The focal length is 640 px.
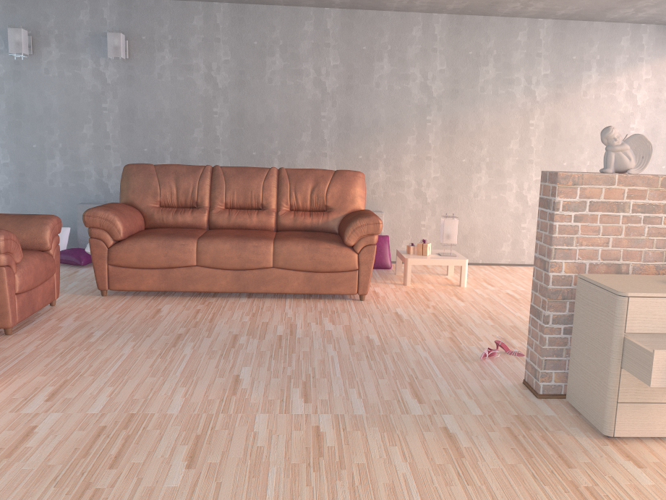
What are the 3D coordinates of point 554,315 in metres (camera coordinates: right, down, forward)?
(1.02, 0.30, 2.94)

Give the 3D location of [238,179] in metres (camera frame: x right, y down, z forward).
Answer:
(-0.79, -0.59, 5.40)

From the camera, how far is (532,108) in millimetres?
6425

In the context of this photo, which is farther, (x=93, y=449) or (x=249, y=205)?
(x=249, y=205)

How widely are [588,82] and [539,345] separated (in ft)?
14.2

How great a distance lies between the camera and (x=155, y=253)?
185 inches

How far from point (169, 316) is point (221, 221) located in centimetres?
124

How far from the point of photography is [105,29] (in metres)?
6.11

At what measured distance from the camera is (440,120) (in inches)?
252

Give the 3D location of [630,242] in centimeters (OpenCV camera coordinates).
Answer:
(136, -4, 291)

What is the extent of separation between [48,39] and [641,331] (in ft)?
19.0

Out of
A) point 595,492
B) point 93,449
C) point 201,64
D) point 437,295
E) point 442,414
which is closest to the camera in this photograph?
point 595,492

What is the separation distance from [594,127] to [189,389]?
5183mm

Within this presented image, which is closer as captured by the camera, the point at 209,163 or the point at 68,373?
the point at 68,373

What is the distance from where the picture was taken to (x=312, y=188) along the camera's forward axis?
5.43m

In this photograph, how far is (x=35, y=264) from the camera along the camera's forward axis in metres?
3.99

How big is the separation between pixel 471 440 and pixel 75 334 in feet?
7.99

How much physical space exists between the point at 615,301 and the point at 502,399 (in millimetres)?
756

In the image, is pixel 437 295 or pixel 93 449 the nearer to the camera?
pixel 93 449

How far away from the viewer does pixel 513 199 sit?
21.5ft

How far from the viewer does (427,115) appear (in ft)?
20.9

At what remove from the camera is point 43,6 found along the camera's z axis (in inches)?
238

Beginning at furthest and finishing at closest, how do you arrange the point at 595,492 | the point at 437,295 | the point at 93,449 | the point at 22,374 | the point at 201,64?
the point at 201,64 > the point at 437,295 > the point at 22,374 > the point at 93,449 > the point at 595,492
